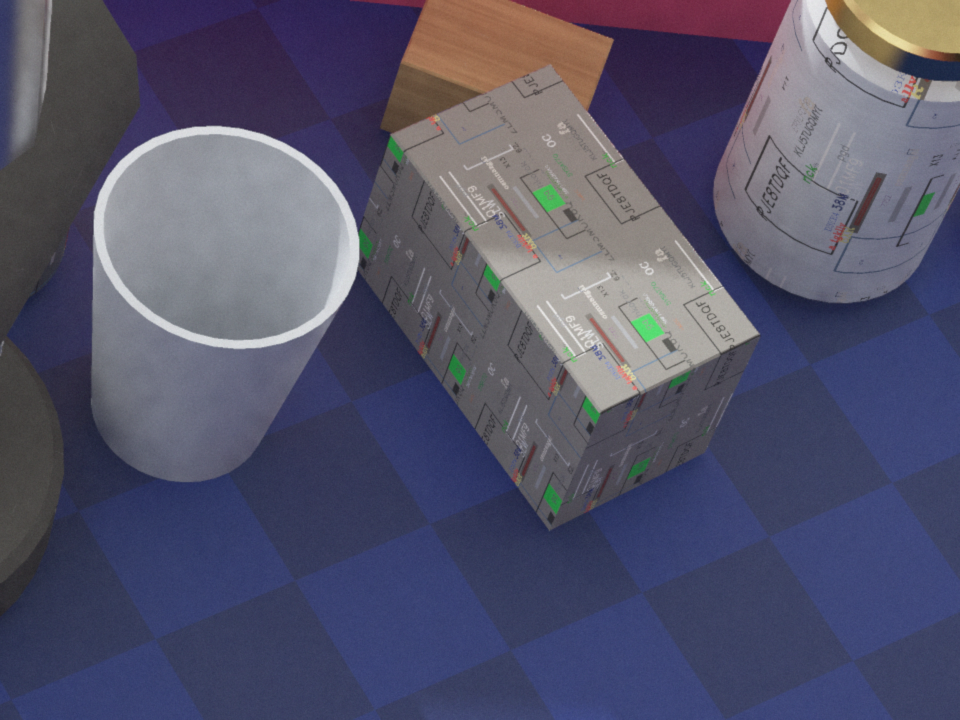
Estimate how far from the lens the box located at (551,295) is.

1.39 meters from the camera.

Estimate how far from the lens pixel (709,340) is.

1.40 meters from the camera.

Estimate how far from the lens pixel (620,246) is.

1.41 meters from the camera.

